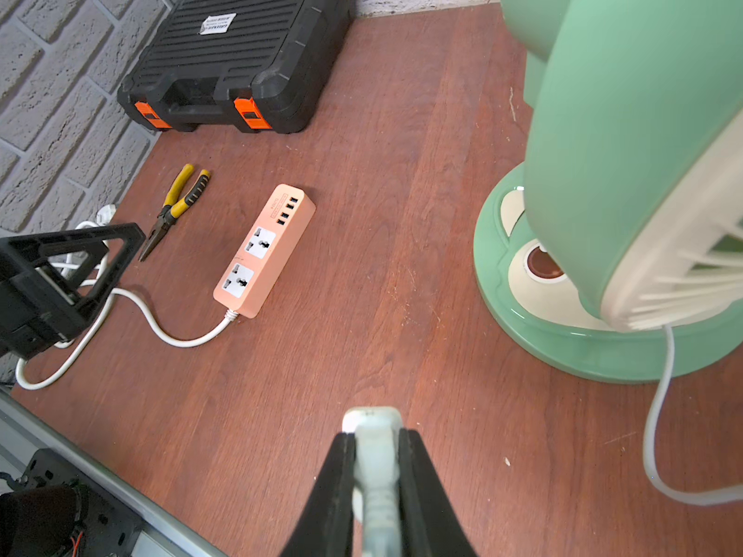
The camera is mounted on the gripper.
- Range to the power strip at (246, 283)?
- 36.9 centimeters
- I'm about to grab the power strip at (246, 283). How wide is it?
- 5.5 centimeters
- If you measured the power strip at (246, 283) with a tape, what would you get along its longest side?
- 16.0 centimeters
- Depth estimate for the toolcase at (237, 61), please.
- 46.9 centimeters
